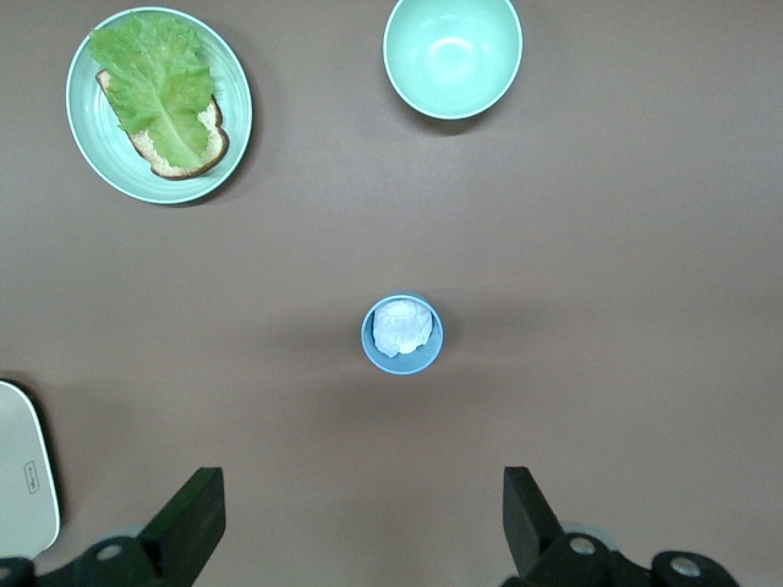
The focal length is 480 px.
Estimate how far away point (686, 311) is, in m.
0.550
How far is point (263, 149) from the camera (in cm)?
53.1
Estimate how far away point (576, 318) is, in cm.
55.5
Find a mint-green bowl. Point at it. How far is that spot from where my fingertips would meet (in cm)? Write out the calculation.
Where the fingertips would meet: pixel (365, 478), depth ≈ 16.4 cm
Mint-green bowl: pixel (453, 54), depth ≈ 50.2 cm
Forward = object depth - fingertip depth = 50.2 - 16.4 = 33.8 cm
Right of the fingertips ≈ 7.2 cm
Down from the fingertips ≈ -32.2 cm
Straight-line distance = √(forward² + right² + down²) = √(33.8² + 7.2² + (-32.2)²) = 47.2 cm
